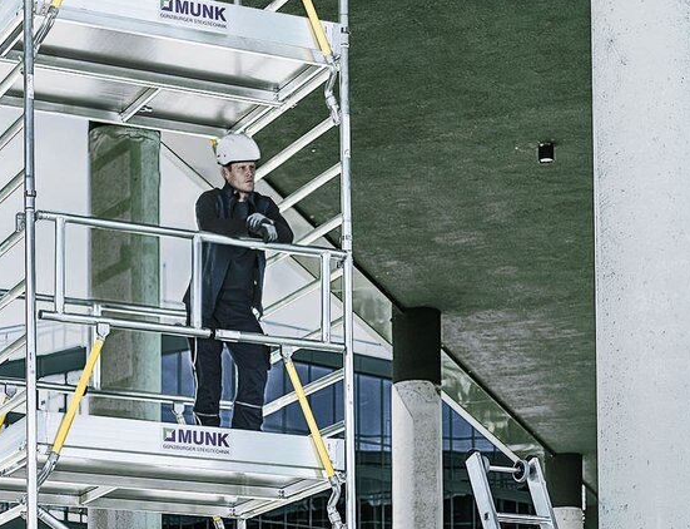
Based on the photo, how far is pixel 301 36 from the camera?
34.1 ft

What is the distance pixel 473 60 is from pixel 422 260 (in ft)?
21.6

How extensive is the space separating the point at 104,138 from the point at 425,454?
8.57m

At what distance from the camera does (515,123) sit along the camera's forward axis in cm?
2116

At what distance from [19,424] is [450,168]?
44.1 ft

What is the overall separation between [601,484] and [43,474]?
2.86 meters

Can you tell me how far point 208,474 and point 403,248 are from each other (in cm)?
1544

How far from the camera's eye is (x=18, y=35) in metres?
10.0

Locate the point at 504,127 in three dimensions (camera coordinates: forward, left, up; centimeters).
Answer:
(2127, -177, 152)

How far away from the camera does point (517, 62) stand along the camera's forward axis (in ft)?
63.9

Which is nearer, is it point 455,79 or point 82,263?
point 455,79

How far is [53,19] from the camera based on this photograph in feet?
31.8

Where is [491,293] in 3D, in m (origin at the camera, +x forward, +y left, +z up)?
(27.20, -2.09, -0.42)

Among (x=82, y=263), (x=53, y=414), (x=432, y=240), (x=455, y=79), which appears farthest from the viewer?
(x=82, y=263)

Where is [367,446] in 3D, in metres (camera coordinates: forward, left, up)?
(54.55, -0.64, -5.21)

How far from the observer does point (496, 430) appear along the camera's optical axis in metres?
34.5

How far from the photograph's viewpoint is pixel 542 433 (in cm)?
3449

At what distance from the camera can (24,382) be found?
9.56m

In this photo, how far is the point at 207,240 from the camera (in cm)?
1004

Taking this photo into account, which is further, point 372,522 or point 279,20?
point 372,522

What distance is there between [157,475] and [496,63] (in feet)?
33.9

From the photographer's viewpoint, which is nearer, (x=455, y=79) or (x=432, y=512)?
(x=455, y=79)

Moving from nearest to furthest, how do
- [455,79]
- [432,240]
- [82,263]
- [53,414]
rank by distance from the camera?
[53,414], [455,79], [432,240], [82,263]
